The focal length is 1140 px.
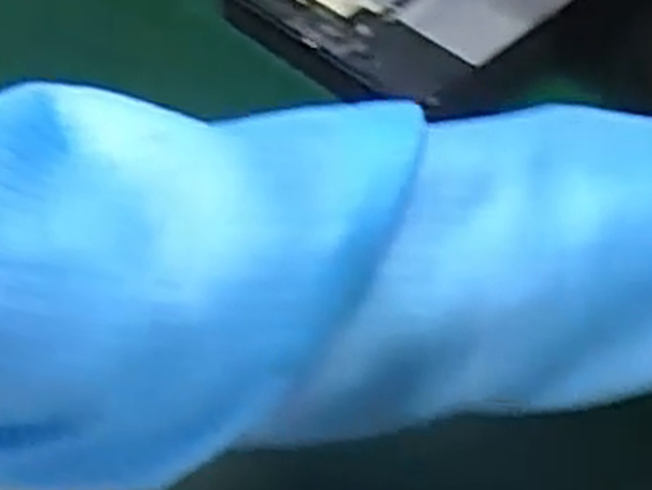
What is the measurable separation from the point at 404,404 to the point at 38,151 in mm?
123

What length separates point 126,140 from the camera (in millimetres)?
280

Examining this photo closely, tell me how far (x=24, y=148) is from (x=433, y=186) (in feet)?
0.357

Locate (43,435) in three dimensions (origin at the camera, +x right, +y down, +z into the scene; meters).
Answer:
(-0.069, 0.047, 0.279)

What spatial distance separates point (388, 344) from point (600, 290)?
0.065m

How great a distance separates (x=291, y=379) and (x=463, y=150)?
84mm

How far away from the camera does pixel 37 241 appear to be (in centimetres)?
24.1

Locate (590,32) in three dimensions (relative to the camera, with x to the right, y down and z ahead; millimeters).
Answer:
(139, -111, 601)

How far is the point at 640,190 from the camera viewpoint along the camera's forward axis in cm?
33.1

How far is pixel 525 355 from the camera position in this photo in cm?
32.0

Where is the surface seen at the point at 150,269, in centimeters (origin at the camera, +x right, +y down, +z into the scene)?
(-4.0, 0.6, 25.7)

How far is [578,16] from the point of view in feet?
1.949

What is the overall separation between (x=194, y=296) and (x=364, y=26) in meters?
0.346

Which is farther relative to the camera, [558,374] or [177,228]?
[558,374]

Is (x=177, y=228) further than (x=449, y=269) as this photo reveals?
No

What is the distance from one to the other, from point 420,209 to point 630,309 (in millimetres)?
71

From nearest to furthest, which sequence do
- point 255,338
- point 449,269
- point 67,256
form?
point 67,256
point 255,338
point 449,269

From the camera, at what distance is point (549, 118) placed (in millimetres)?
349

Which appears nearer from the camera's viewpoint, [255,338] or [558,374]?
[255,338]

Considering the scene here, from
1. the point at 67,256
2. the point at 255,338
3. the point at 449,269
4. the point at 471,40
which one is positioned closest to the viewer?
the point at 67,256

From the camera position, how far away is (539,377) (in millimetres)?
326

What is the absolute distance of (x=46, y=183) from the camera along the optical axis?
0.842 feet

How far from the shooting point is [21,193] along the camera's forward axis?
24.8 centimetres
